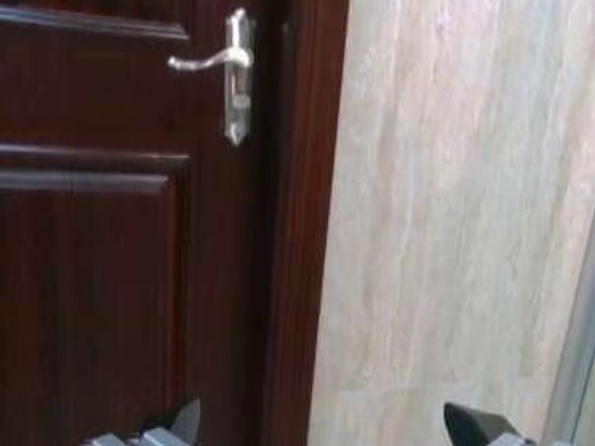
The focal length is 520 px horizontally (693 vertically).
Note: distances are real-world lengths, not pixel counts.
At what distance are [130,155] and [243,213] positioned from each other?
184 mm

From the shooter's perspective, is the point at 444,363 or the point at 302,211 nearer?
the point at 302,211

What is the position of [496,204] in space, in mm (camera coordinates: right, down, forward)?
(315, -22, 810)

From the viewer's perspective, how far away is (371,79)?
2.323 feet

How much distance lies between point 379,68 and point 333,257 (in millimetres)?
213

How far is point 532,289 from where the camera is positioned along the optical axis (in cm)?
87.1

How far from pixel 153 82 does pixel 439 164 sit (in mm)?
427

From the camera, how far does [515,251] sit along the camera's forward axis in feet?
2.763

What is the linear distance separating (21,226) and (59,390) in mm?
211

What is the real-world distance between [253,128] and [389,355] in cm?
34.8

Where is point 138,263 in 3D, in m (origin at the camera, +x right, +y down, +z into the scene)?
(-0.248, 0.048, 0.789)

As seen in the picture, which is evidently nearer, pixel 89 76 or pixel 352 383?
pixel 89 76

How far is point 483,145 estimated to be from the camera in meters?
0.779

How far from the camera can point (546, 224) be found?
84.5cm

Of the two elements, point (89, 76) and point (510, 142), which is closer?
point (89, 76)

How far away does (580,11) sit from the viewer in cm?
76.5

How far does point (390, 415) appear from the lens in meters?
0.856

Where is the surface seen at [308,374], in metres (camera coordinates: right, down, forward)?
(0.016, 0.173, 0.773)

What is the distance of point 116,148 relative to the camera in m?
0.740

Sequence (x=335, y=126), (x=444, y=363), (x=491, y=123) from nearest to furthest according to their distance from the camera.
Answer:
(x=335, y=126), (x=491, y=123), (x=444, y=363)

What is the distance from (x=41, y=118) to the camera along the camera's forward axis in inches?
27.77

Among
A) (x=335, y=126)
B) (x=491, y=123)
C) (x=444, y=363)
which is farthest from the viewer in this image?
(x=444, y=363)

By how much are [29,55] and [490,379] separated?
0.820 metres
